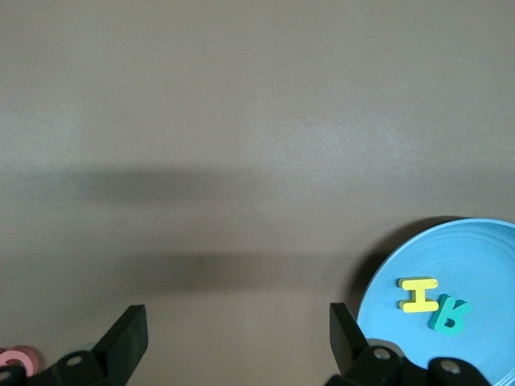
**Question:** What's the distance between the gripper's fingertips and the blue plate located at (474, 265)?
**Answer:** 234 millimetres in a straight line.

